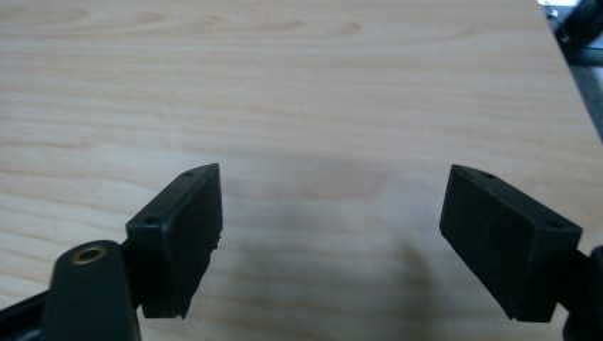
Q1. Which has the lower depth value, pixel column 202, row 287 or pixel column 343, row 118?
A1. Pixel column 202, row 287

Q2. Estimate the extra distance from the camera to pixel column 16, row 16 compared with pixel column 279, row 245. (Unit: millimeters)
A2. 72 millimetres

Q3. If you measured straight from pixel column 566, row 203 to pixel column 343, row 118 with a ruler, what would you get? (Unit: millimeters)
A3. 97 millimetres

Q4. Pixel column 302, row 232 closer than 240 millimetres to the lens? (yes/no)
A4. Yes

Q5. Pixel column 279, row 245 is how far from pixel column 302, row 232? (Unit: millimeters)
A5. 10 millimetres

